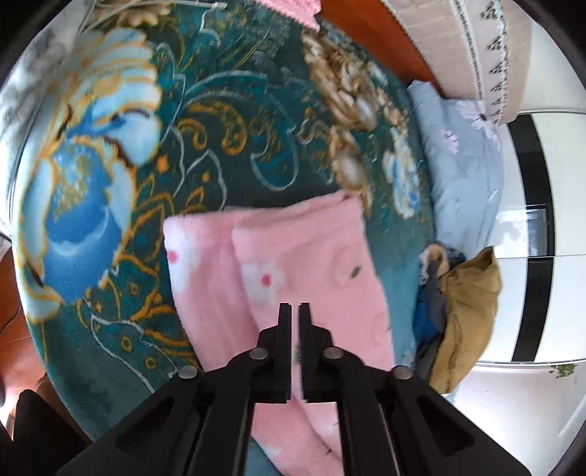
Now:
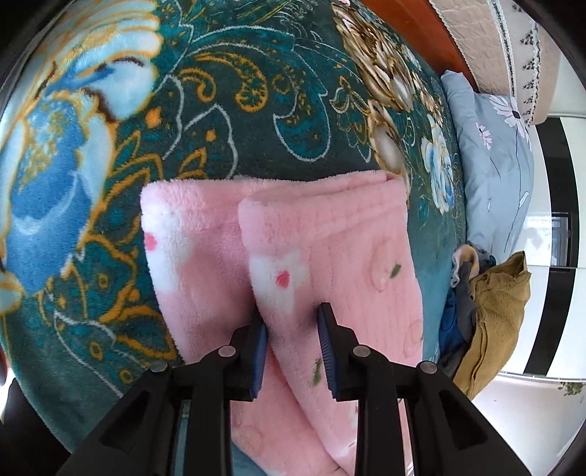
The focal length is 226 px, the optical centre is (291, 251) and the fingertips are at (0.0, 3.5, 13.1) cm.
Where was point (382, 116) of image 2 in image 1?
[344, 139]
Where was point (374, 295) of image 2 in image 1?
[337, 292]
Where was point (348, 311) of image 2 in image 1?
[315, 305]
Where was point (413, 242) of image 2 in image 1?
[375, 247]
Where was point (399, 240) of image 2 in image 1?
[357, 247]
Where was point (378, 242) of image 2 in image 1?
[337, 250]
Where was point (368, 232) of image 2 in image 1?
[328, 244]
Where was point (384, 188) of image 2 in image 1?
[338, 208]
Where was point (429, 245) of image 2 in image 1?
[393, 248]
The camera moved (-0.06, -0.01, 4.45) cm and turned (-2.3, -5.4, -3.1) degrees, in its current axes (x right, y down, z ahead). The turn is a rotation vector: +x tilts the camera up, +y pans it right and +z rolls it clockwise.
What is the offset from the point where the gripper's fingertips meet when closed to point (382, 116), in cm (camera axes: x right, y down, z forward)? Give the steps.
In image 1: (344, 139)
Lens distortion: too large to triangulate
Depth ≈ 21.3 cm
Right of the camera ≈ 10.6 cm
Down from the camera ≈ -15.8 cm
From the fingertips = (right, down, depth) - fingertips = (10.6, -15.8, 21.3) - (0.0, 3.5, 13.1) = (10.6, -19.3, 8.2) cm
Would closing now pinch that exact spot? no
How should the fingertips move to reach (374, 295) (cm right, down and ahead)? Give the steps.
In image 1: (337, 292)
Lens distortion: too large to triangulate
Depth ≈ 15.8 cm
Right of the camera ≈ 6.2 cm
Down from the camera ≈ 3.3 cm
From the fingertips = (right, down, depth) - fingertips = (6.2, 3.3, 15.8) - (0.0, 3.5, 13.1) = (6.2, -0.2, 2.7) cm
Would closing now pinch that exact spot? no
